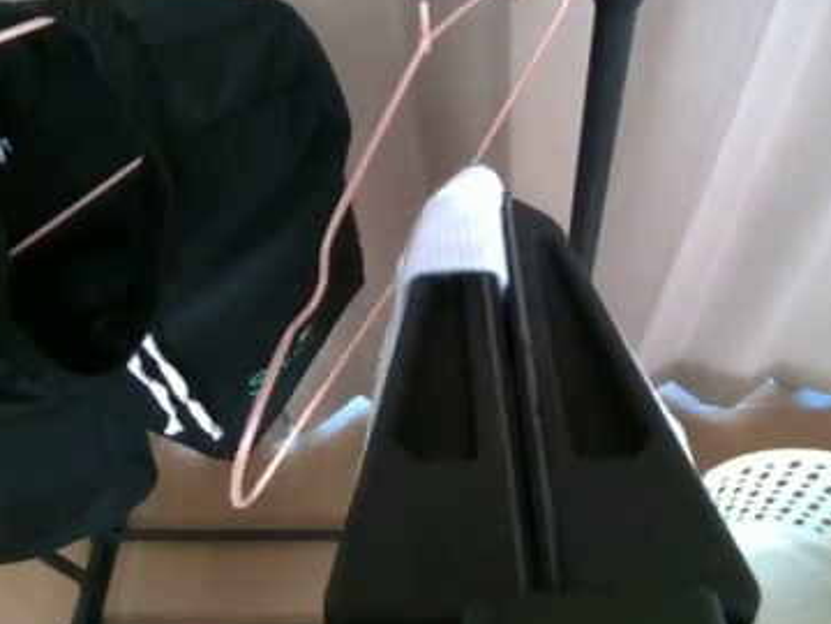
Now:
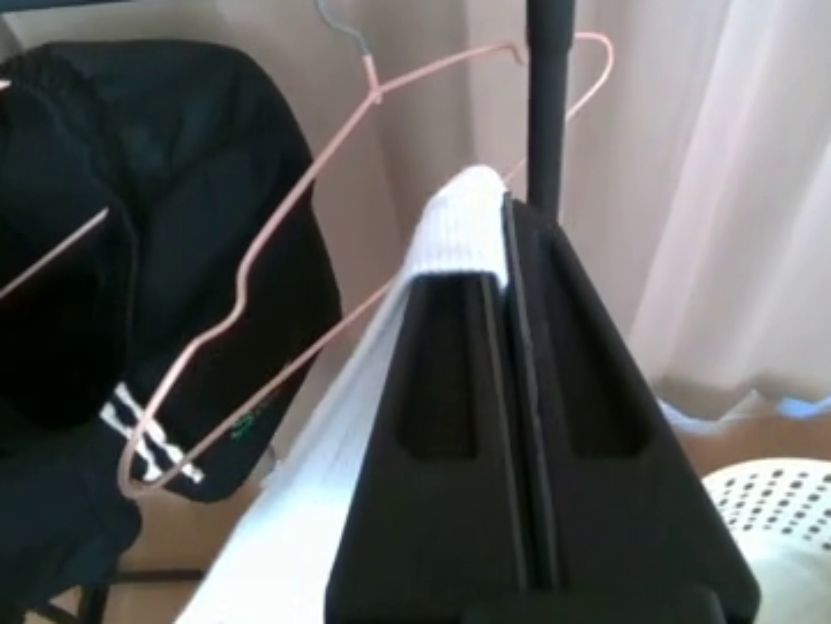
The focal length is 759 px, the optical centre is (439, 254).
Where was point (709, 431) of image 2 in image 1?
[724, 418]
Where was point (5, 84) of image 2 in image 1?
[49, 21]
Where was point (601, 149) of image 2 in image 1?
[638, 124]
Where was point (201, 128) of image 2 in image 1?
[241, 79]
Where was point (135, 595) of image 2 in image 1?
[144, 553]
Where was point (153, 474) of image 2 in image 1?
[173, 429]
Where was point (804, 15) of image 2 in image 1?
out of view
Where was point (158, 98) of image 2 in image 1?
[199, 45]
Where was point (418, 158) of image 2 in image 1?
[452, 125]
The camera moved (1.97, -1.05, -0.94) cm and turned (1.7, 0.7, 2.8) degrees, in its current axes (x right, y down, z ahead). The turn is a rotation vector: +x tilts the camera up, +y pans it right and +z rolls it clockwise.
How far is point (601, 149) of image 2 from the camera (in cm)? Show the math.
Match in image 1: (638, 124)
Lens distortion: small
Corrected for the turn = (638, 124) rotated by (-1.7, -0.7, -2.8) degrees = (621, 138)
Disparity in x = 621 - 601 = 20 px
Pixels from centre = 621 - 439 = 182 px
Depth = (focal length * move right - pixels from centre * move ahead) / disparity = (759 * 1.97 - 182 * (-0.94)) / 20 = (1495.23 - (-171.08)) / 20 = 1666.31 / 20 = 83.3 cm
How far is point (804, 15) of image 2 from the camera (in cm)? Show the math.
Match in image 1: out of view, so can't triangulate
Estimated depth ≈ 67.4 cm
